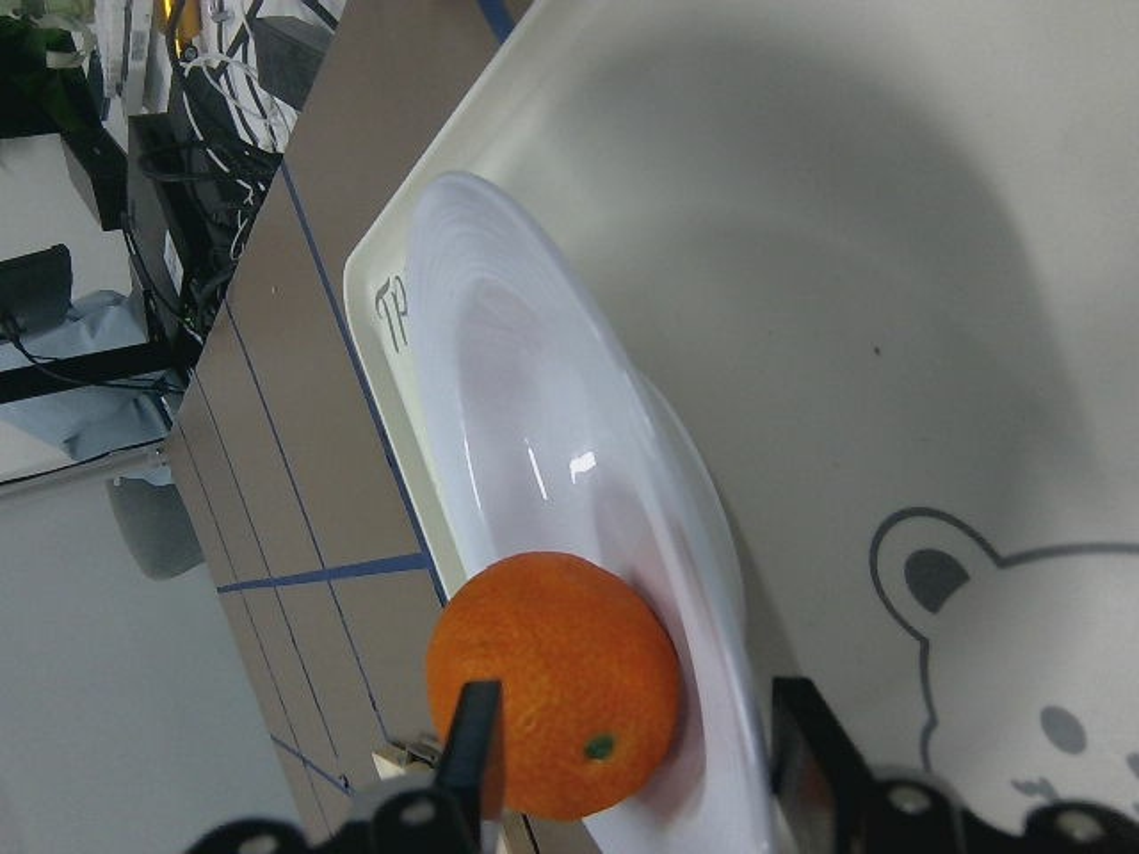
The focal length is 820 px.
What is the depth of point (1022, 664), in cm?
17.3
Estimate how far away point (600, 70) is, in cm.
22.5
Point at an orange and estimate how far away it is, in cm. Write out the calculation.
Location: (547, 623)
Opposite edges: (464, 585), (648, 778)
Span in pixels = √((648 − 464)² + (778 − 585)²) = 267 px
Actual span ≈ 6.5 cm
Depth = focal length × actual span ÷ span in pixels = 820 × 6.5 ÷ 267 = 20.0 cm
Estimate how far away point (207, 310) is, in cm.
82.2
